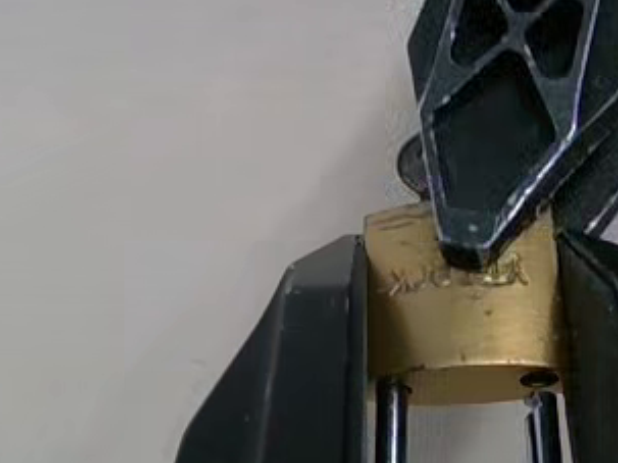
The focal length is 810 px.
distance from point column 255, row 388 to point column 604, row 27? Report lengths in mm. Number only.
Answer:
57
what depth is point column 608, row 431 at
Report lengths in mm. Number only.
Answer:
72
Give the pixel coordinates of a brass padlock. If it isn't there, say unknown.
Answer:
column 461, row 311
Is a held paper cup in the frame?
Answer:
nope
